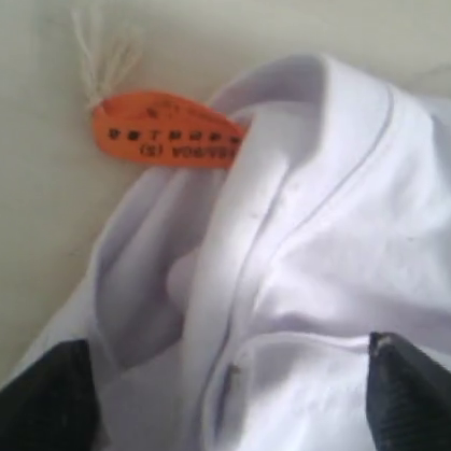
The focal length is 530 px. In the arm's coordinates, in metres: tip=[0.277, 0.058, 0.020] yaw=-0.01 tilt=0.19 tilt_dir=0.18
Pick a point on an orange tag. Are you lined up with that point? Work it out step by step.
Orange tag: at (155, 128)
Spot straight below the gripper: (228, 374)
Error right in the picture ≈ -0.013 m
Error up in the picture ≈ 0.051 m
Picture right, in the arm's axes = (cos(yaw), sin(yaw)) = (cos(-0.01), sin(-0.01)) = (1.000, -0.010)
Picture up, in the arm's axes = (-sin(yaw), cos(yaw)) = (0.010, 1.000)
Move = error right × picture right + error up × picture up = -0.013 × (1.000, -0.010) + 0.051 × (0.010, 1.000) = (-0.012, 0.051) m
Goal = tip + move = (0.277, 0.058) + (-0.012, 0.051) = (0.265, 0.109) m
Length of the move = √((-0.012)² + 0.051²) = 0.052 m
Lined up (within 0.02 m)? 0.052 ≥ 0.02, so no
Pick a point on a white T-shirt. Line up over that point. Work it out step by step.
White T-shirt: at (372, 207)
Spot straight below the gripper: (228, 374)
Error right in the picture ≈ 0.043 m
Error up in the picture ≈ 0.031 m
Picture right, in the arm's axes = (cos(yaw), sin(yaw)) = (cos(-0.01), sin(-0.01)) = (1.000, -0.010)
Picture up, in the arm's axes = (-sin(yaw), cos(yaw)) = (0.010, 1.000)
Move = error right × picture right + error up × picture up = 0.043 × (1.000, -0.010) + 0.031 × (0.010, 1.000) = (0.043, 0.031) m
Goal = tip + move = (0.277, 0.058) + (0.043, 0.031) = (0.320, 0.089) m
Length of the move = √(0.043² + 0.031²) = 0.053 m
Lined up to begin with (within 0.02 m)? 0.053 ≥ 0.02, so no
